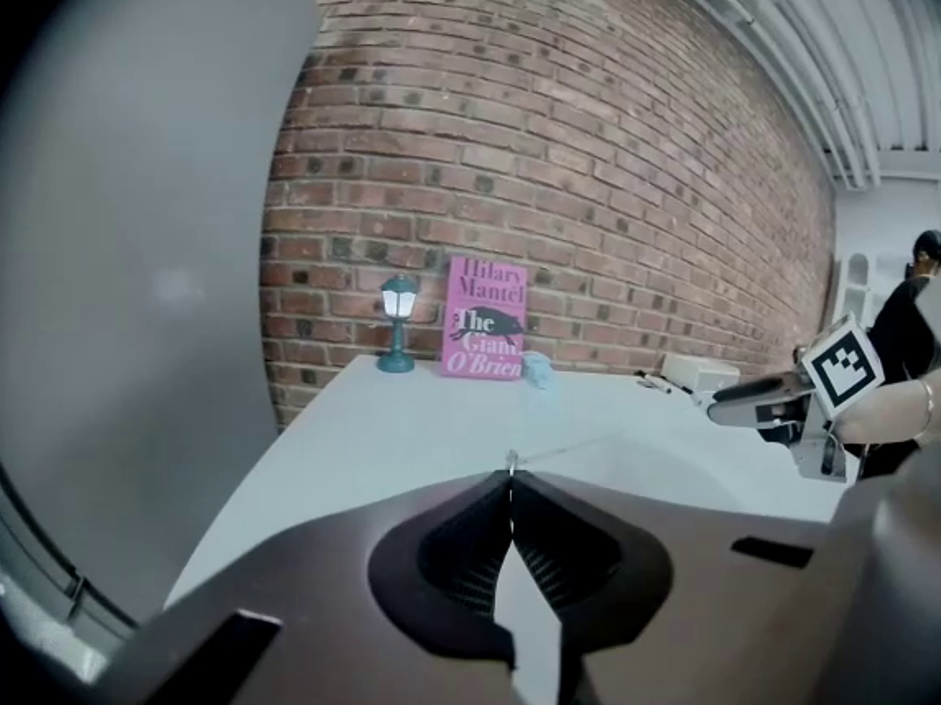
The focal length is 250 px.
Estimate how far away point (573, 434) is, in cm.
35.3
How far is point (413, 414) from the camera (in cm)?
33.4
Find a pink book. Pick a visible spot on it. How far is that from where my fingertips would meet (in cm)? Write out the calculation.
Where the fingertips would meet: at (523, 466), depth ≈ 11.0 cm
Pink book: at (486, 293), depth ≈ 48.6 cm
Ahead = object depth − fingertip depth = 48.6 − 11.0 = 37.6 cm
Right of the fingertips ≈ -4.9 cm
Down from the fingertips ≈ -17.2 cm
Total distance = √(ahead² + right² + down²) = √(37.6² + (-4.9)² + (-17.2)²) = 41.6 cm
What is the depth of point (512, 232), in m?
0.51
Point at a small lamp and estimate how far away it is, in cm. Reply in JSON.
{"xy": [398, 291], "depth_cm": 41.0}
